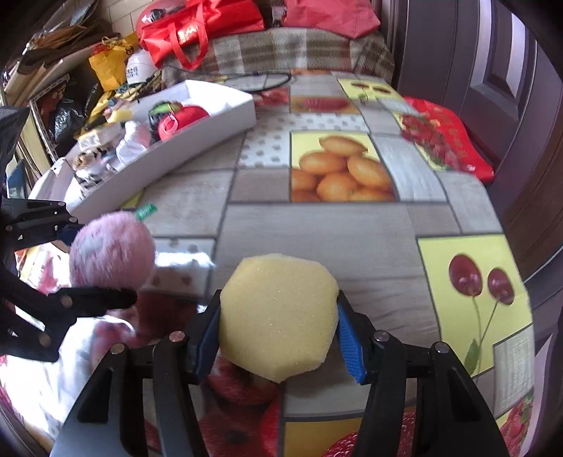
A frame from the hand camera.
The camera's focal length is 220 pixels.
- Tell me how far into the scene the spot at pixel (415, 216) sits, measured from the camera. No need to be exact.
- 0.16 m
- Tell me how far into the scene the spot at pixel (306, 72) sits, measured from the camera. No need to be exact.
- 0.41 m
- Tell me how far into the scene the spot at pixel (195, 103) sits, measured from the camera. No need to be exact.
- 0.32 m
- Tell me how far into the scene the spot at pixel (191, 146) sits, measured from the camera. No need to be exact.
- 0.21 m
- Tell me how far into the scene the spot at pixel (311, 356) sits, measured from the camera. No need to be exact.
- 0.08 m
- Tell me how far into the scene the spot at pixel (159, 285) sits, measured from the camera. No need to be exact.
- 0.14 m
